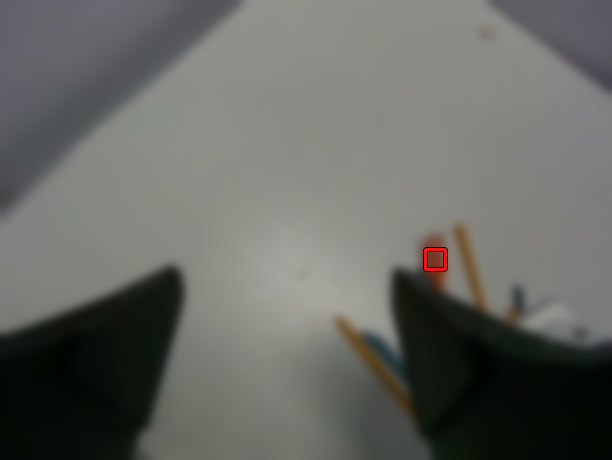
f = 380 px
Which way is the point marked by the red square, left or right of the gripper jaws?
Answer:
Right.
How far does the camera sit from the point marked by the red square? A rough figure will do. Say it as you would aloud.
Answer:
Forty-one centimetres.
